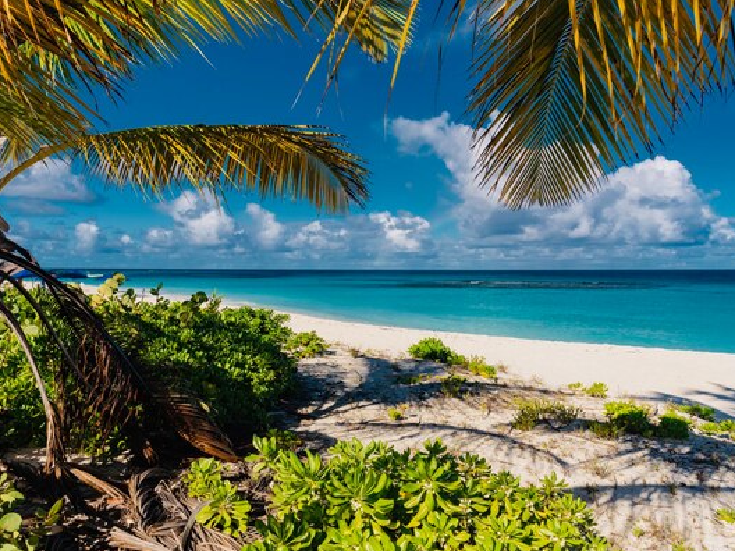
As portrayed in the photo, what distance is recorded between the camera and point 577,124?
8.08 ft

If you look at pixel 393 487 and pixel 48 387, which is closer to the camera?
pixel 393 487

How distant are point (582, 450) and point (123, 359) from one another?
398 cm

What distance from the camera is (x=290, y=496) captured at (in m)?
1.77

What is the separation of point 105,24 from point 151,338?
9.54 ft

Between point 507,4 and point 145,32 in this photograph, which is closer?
point 507,4

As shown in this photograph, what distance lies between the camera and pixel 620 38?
1.81 m

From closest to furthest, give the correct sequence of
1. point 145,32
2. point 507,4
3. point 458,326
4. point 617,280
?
point 507,4
point 145,32
point 458,326
point 617,280

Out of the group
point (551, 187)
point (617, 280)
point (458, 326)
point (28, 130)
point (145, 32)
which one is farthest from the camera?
point (617, 280)

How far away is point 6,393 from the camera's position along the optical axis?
3406 millimetres

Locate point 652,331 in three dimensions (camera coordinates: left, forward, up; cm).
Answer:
(-1334, 2193, -264)

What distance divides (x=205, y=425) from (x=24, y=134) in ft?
7.04

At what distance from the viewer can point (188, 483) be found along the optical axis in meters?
2.79

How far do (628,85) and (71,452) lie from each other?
14.7 feet

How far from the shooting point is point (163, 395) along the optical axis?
3117 mm

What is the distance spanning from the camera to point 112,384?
2.89m

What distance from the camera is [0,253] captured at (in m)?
2.39

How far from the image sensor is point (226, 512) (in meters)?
2.13

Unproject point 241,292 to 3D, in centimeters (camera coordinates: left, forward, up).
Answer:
(1248, 4353, -170)

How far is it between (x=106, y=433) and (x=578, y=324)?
984 inches

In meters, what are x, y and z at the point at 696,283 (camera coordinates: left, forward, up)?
(-45.74, 65.26, -1.03)

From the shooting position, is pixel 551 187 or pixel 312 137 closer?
pixel 551 187

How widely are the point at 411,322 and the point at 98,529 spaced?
22265mm
